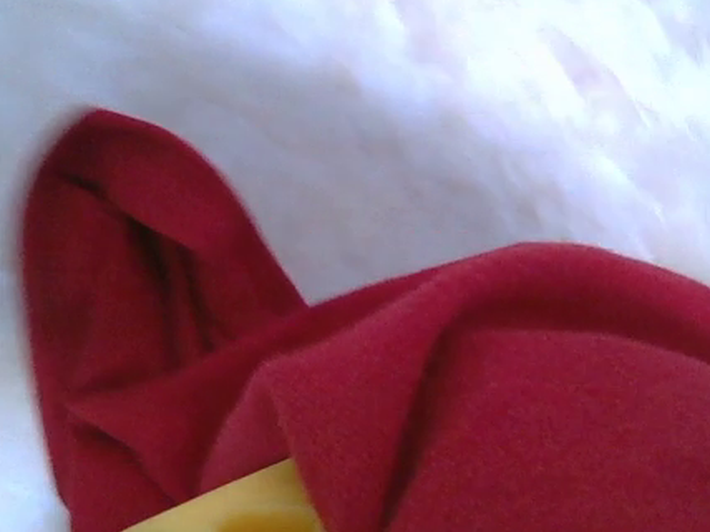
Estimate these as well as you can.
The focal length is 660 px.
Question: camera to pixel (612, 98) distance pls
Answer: Along the camera's viewing axis, pixel (612, 98) is 314 mm out.

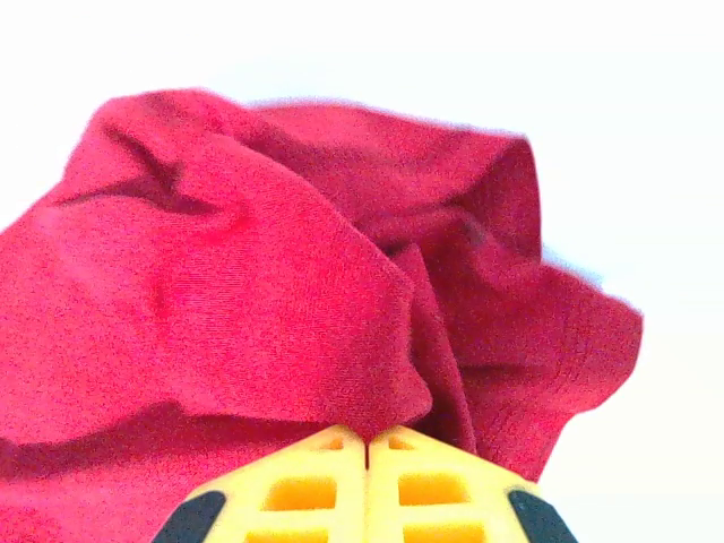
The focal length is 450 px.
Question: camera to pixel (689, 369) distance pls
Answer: Along the camera's viewing axis, pixel (689, 369) is 151 mm out.

